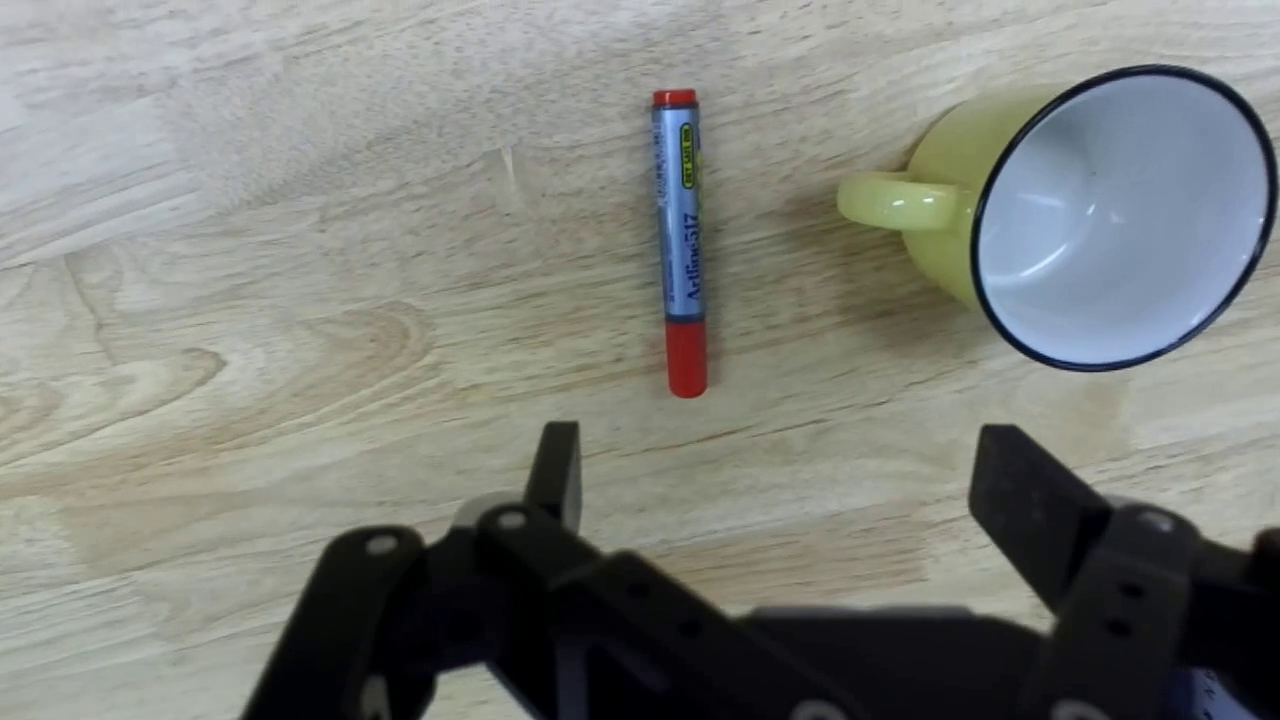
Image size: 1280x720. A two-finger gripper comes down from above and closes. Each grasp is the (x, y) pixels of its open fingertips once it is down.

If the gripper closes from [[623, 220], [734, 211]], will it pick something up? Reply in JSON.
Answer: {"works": true}

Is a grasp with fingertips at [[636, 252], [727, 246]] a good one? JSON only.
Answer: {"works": true}

